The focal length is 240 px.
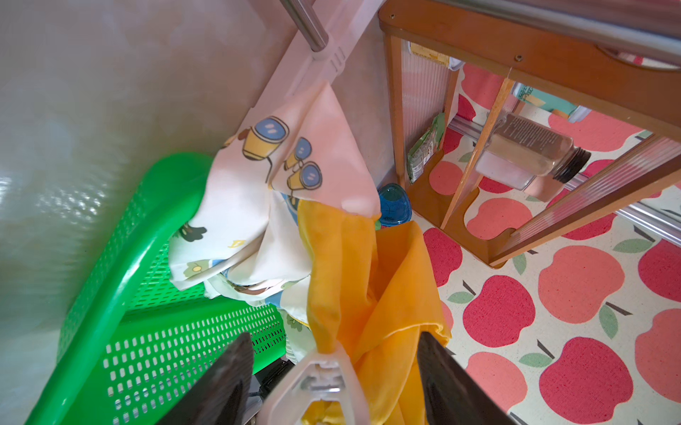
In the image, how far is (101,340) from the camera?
0.125 metres

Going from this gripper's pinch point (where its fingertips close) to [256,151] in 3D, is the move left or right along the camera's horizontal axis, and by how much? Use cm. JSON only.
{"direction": "left", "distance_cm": 4.2}

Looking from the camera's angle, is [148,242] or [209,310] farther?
[209,310]

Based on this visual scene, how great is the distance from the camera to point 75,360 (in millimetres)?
123

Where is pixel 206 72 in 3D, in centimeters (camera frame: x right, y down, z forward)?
(-9.6, -9.5, 17.7)

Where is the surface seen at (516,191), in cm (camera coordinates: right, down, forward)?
(51.1, -4.5, 67.2)

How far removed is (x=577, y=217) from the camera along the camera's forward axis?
0.281 m

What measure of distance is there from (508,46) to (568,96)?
0.201 ft

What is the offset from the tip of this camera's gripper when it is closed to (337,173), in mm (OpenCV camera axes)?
(1, -69, 40)

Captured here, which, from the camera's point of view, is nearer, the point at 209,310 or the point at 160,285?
the point at 160,285

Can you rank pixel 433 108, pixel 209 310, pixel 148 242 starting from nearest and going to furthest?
pixel 148 242, pixel 209 310, pixel 433 108

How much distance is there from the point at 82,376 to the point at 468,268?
2.520 feet

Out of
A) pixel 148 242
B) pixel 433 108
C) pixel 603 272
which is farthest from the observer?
pixel 603 272

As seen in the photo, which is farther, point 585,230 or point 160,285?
point 585,230

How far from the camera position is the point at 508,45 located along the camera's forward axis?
0.203 m

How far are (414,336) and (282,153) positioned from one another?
11.3 centimetres

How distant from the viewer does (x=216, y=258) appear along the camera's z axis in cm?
15.6

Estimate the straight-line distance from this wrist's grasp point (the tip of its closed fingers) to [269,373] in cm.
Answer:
52.3

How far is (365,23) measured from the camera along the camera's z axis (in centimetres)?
20.3

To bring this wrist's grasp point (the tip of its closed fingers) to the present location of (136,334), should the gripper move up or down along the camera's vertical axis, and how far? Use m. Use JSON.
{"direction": "down", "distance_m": 0.077}

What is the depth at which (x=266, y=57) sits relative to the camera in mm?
203

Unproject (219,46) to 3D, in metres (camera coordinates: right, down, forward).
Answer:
(-0.085, -0.111, 0.174)

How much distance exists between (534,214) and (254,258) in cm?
77.0

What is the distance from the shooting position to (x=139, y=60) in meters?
0.147

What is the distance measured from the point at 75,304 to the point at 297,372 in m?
0.207

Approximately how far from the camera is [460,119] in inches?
28.44

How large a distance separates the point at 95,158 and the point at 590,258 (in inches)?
35.90
